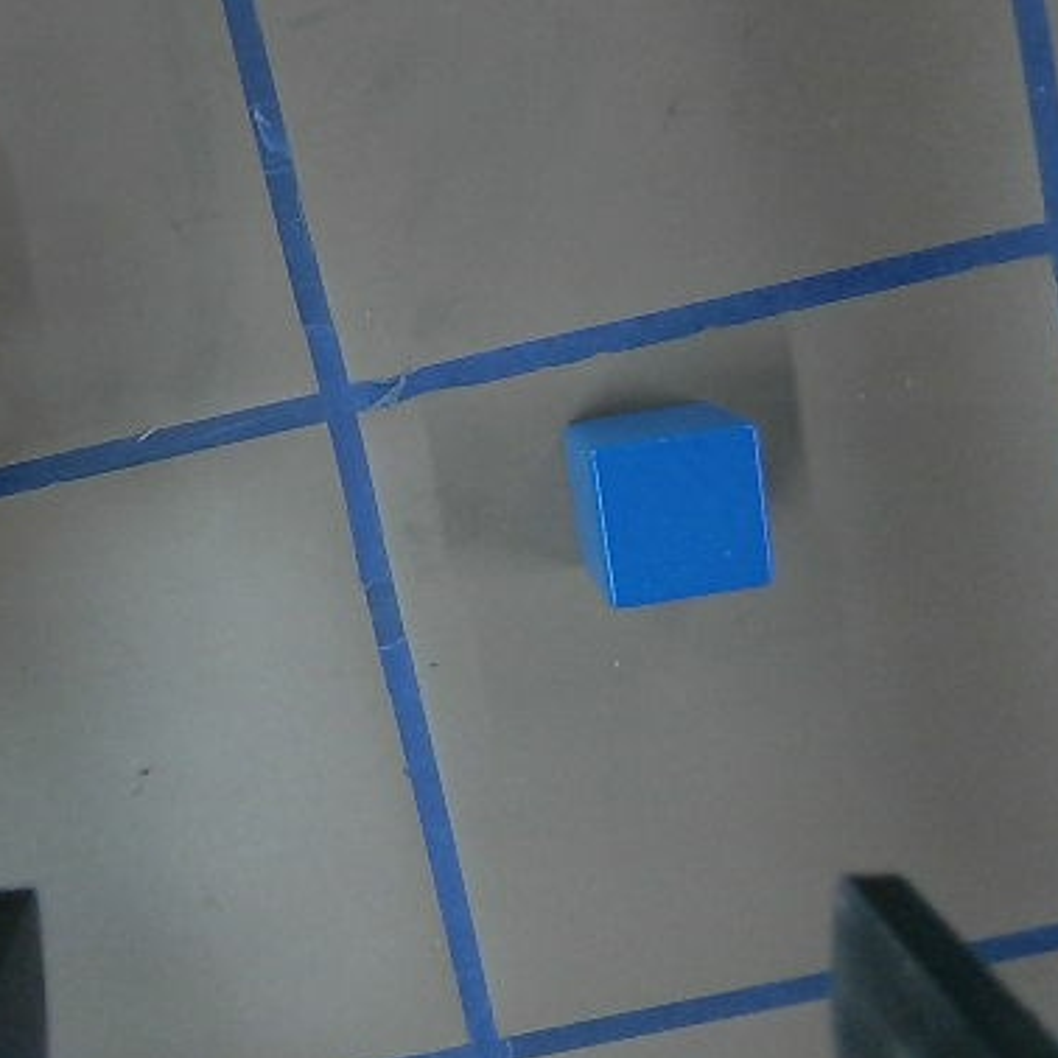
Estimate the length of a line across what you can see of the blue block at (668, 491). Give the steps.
Physical span: about 5.8 cm
Endpoints: (657, 412), (685, 598)
Apparent span = sqrt((685 - 657)^2 + (598 - 412)^2) = 188 px
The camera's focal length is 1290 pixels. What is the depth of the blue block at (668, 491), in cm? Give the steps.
Depth = focal length * physical span / apparent span = 1290 * 5.8 / 188 = 39.8 cm
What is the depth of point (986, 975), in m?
0.121
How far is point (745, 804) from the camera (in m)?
0.446
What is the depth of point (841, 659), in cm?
43.7
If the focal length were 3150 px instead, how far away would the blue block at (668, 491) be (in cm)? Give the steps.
Depth = focal length * physical span / apparent span = 3150 * 5.8 / 188 = 97.2 cm
